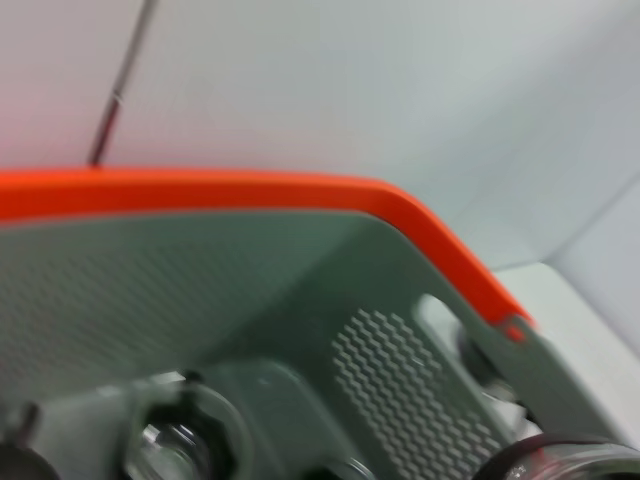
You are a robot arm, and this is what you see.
whether the surface at 84,414 is farther from the viewer than the surface at 289,320
(yes/no) -> No
whether the surface at 213,125 is farther from the viewer than the surface at 205,295
(yes/no) -> No
whether the surface at 313,375 is farther from the viewer than the surface at 265,255
(yes/no) -> Yes
Need depth of the surface at 198,330 from the camera. Report lengths in centimeters. -> Close to 43.7 cm.
